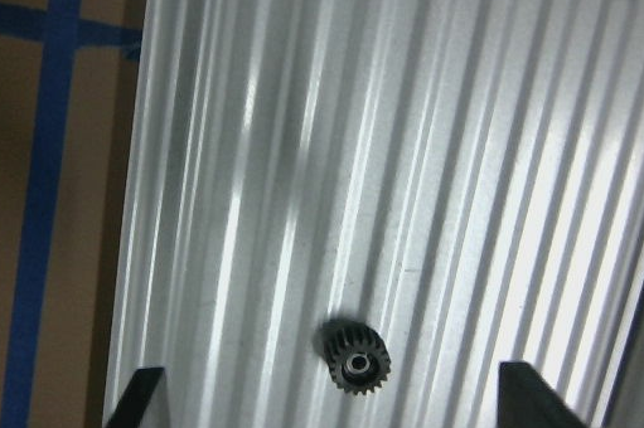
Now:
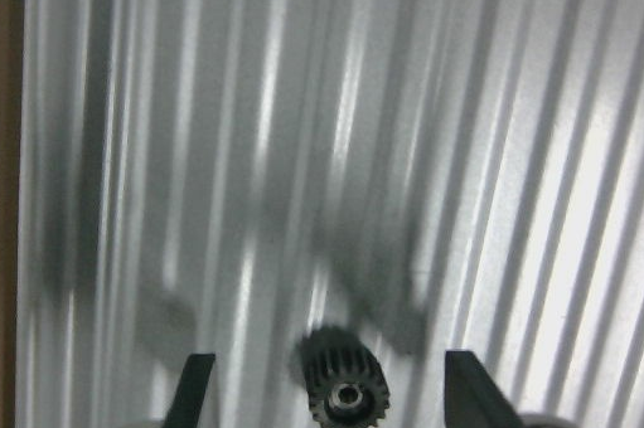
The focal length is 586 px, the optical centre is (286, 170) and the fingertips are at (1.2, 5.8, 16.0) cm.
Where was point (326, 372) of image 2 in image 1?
[343, 344]
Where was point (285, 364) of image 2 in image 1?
[310, 340]
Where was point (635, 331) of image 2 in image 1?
[576, 318]
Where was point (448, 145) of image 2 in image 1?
[437, 175]
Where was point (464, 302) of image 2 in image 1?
[447, 294]
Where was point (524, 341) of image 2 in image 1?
[492, 325]
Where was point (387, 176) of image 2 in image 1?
[392, 197]
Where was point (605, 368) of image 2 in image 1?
[553, 346]
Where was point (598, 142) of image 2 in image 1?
[547, 175]
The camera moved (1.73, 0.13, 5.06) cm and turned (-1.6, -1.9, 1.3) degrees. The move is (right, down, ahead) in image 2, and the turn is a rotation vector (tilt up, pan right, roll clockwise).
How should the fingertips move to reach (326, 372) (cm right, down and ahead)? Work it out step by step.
Match in image 1: (343, 344)
Lens distortion: small
Corrected for the turn = (343, 344) rotated by (1.6, 1.9, -1.3) degrees = (366, 325)
Shift in y = 325 - 372 = -47 px
Pixels from centre = 325 - 170 = 155 px
Depth = (focal length * move down - pixels from centre * move ahead) / shift = (586 * 0.13 - 155 * 5.06) / (-47) = (76.18 - 784.3) / (-47) = -708.12 / (-47) = 15.1 cm
Right of the camera = (x - centre x) * depth / focal length = (326 - 286) * 15.1 / 586 = 1.0 cm
Down from the camera = (y - centre y) * depth / focal length = (372 - 170) * 15.1 / 586 = 5.2 cm
From the fingertips = (right, down, depth) - fingertips = (1.0, 5.2, 15.1) - (1.2, 5.8, 16.0) = (-0.2, -0.6, -0.9) cm
Between the fingers? yes
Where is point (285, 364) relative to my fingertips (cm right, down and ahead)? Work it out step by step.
Match in image 1: (310, 340)
Lens distortion: small
Corrected for the turn = (310, 340) rotated by (1.6, 1.9, -1.3) degrees = (333, 322)
Shift in x = 333 - 285 = 48 px
Pixels from centre = 333 - 286 = 47 px
Depth = (focal length * move right - pixels from centre * move ahead) / shift = (586 * 1.73 - 47 * 5.06) / 48 = (1013.78 - 237.82) / 48 = 775.96 / 48 = 16.2 cm
Right of the camera = (x - centre x) * depth / focal length = (285 - 286) * 16.2 / 586 = 0.0 cm
Down from the camera = (y - centre y) * depth / focal length = (364 - 170) * 16.2 / 586 = 5.4 cm
From the fingertips = (right, down, depth) - fingertips = (0.0, 5.4, 16.2) - (1.2, 5.8, 16.0) = (-1.2, -0.4, 0.2) cm
Between the fingers? yes
